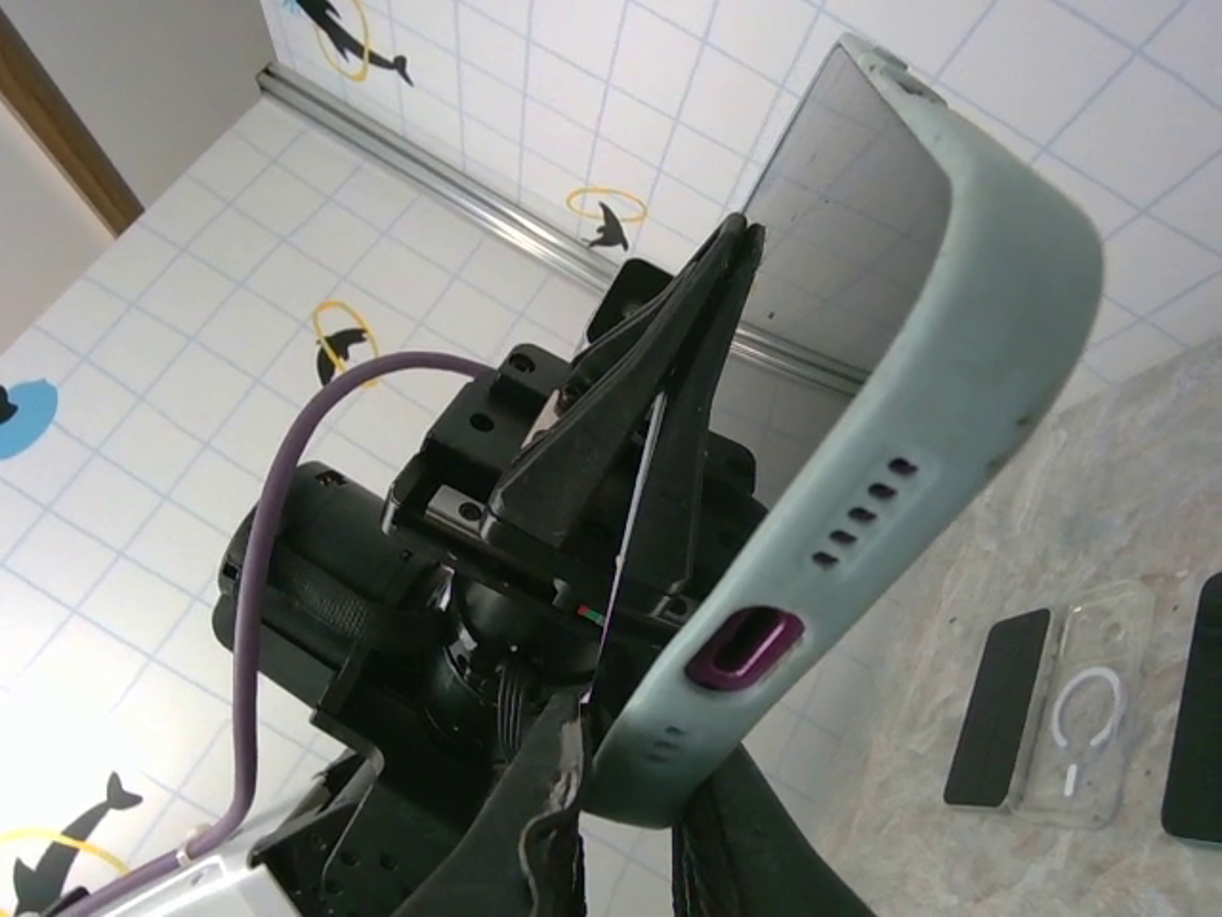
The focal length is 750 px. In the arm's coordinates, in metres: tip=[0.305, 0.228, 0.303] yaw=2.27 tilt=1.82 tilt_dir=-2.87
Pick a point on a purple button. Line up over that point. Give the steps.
Purple button: at (749, 652)
Going straight down, the gripper lands: right of the picture
Gap right in the picture ~ 0.019 m, after correcting for the viewing angle (in raw pixels, the point is left of the landing spot)
Gap up in the picture ~ -0.030 m
Picture right, in the arm's axes = (cos(yaw), sin(yaw)) = (cos(2.27), sin(2.27)) = (-0.644, 0.765)
Picture up, in the arm's axes = (-sin(yaw), cos(yaw)) = (-0.765, -0.644)
Move = gap right * picture right + gap up * picture up = 0.019 * (-0.644, 0.765) + (-0.030) * (-0.765, -0.644) = (0.011, 0.034) m
Goal = tip + move = (0.305, 0.228) + (0.011, 0.034) = (0.316, 0.262) m
Length of the move = sqrt(0.011**2 + 0.034**2) = 0.036 m
Lined up already (within 0.02 m)? 0.036 >= 0.02, so no
